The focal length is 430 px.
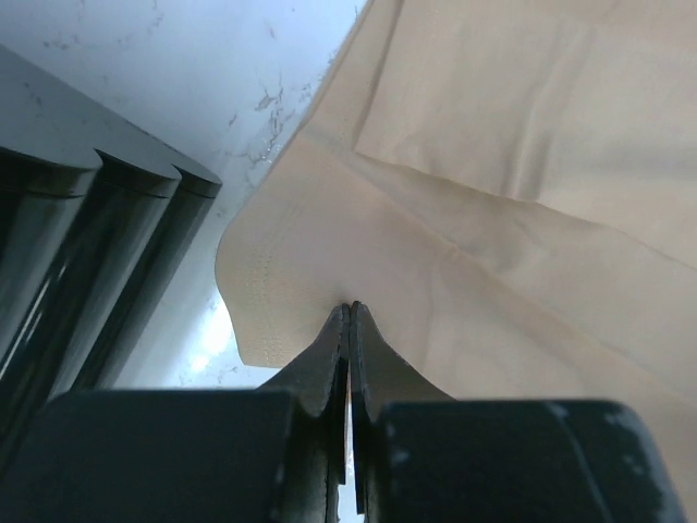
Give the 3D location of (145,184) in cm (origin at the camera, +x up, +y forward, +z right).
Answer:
(2.8, 15.1, -7.5)

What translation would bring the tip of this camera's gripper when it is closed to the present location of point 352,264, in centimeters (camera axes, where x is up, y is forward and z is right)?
(1.8, 11.5, 0.0)

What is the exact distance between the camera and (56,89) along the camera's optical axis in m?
0.220

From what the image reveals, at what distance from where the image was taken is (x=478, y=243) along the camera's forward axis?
0.263 meters

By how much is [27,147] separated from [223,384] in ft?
0.671

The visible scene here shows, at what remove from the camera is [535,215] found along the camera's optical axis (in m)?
0.261

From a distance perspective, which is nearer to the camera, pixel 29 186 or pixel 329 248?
pixel 29 186

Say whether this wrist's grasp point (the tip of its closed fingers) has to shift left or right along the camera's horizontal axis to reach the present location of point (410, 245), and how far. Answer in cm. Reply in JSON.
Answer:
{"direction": "right", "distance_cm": 3.5}

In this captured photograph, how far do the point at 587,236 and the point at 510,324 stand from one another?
0.072m

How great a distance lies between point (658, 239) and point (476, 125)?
136 mm

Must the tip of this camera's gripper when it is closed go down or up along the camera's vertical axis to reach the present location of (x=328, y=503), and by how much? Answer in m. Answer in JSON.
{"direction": "down", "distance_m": 0.021}

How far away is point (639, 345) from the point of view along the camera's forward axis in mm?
273

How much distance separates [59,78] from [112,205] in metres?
0.158

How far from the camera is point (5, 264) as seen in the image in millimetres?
103

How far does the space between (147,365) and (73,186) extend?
0.639 feet

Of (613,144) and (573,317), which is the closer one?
(613,144)

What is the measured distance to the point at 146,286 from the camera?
0.225m

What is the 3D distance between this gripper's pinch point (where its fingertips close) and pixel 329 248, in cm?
11.7

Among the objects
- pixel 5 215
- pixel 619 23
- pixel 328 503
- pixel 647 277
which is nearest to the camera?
pixel 328 503

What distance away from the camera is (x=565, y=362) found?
27.4 centimetres

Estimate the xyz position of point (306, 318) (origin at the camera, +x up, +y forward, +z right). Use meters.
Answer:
(-0.035, 0.271, -0.030)

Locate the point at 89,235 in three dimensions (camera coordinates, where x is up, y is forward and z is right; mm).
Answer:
(9, 146, -91)

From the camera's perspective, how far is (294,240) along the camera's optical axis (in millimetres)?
260

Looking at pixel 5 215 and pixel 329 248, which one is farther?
pixel 329 248

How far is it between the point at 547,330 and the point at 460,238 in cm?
8.3

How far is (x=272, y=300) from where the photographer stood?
267 mm

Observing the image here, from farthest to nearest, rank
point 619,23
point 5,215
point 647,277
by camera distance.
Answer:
point 647,277, point 619,23, point 5,215
